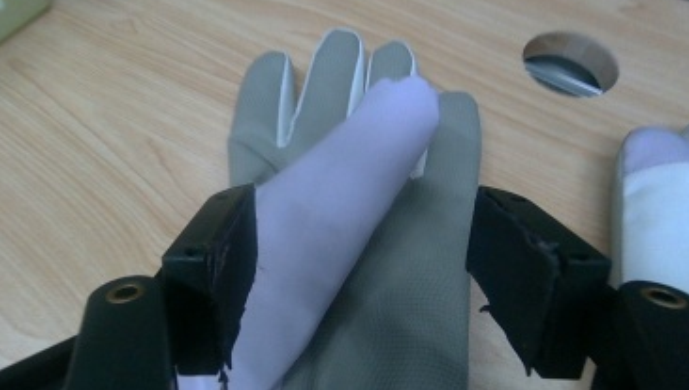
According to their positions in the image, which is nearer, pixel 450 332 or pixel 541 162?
pixel 450 332

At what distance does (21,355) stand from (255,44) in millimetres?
192

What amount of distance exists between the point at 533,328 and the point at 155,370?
0.06 meters

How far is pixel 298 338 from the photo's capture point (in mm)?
138

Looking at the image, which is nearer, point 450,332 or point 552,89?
point 450,332

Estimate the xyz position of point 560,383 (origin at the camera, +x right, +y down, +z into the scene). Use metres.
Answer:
(0.080, 0.070, 0.154)

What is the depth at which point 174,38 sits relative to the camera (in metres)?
0.24

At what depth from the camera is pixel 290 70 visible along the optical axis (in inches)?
8.19

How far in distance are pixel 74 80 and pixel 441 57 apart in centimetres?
21.1

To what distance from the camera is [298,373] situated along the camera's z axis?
0.14 m

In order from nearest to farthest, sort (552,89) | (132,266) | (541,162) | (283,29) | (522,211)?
(522,211)
(132,266)
(541,162)
(552,89)
(283,29)

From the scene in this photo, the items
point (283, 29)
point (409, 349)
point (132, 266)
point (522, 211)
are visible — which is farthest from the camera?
point (283, 29)

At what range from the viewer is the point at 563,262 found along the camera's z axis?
0.07 meters

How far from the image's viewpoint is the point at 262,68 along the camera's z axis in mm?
205

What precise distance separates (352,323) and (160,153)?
0.13 metres

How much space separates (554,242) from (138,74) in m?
0.23

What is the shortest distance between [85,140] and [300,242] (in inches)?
5.83

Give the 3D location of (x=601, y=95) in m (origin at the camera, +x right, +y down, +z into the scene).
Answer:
(0.135, -0.052, 0.221)

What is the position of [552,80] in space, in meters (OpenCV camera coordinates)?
(0.114, -0.063, 0.231)

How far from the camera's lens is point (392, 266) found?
0.515ft

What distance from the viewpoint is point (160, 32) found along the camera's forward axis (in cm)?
24.5

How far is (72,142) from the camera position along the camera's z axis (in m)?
0.21

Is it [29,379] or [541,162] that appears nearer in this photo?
[29,379]
